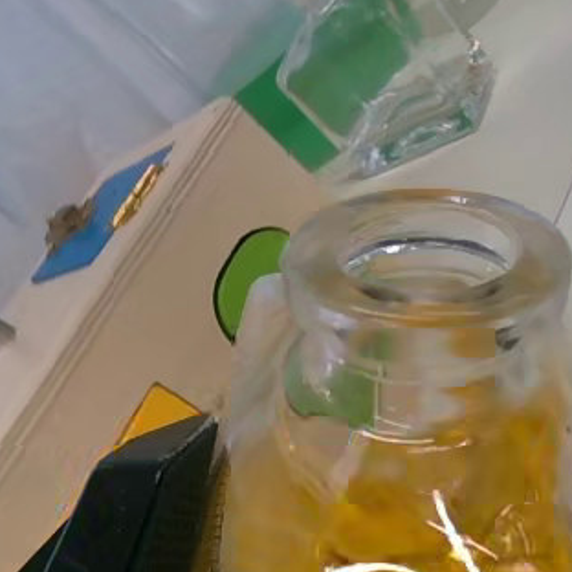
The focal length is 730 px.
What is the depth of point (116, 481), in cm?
7.5
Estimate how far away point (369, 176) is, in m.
0.446
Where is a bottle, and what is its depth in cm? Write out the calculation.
Pixel: (378, 65)
Opposite edges: (294, 102), (441, 2)
Size in the image = sqrt((441 - 294)^2 + (102 - 2)^2) = 178 px
Actual size ≈ 9.9 cm
Depth = focal length * actual size / size in the image = 730 * 9.9 / 178 = 40.6 cm
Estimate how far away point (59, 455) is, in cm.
22.1
